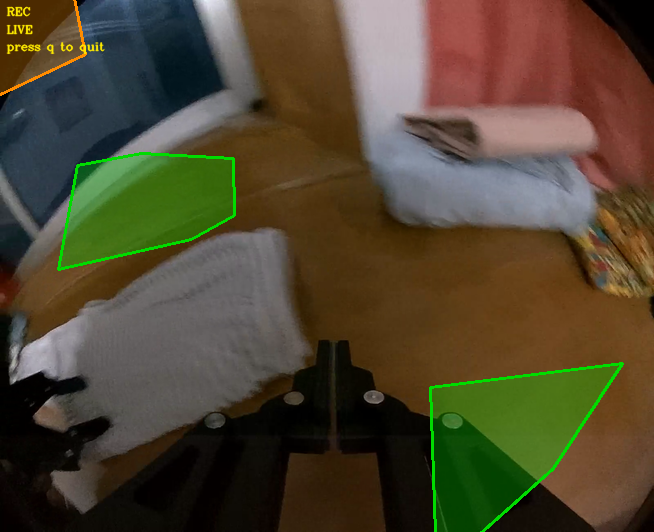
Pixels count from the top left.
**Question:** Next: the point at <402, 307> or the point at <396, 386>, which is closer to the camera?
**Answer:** The point at <396, 386>

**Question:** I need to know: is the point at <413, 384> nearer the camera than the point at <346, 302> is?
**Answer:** Yes

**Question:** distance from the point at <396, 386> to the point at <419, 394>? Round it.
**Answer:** Approx. 2 cm

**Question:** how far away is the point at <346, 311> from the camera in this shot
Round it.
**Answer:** Approx. 19 cm

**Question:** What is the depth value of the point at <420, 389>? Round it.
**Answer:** Approx. 15 cm

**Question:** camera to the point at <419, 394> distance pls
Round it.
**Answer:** Approx. 15 cm

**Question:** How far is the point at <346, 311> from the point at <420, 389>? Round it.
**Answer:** Approx. 8 cm

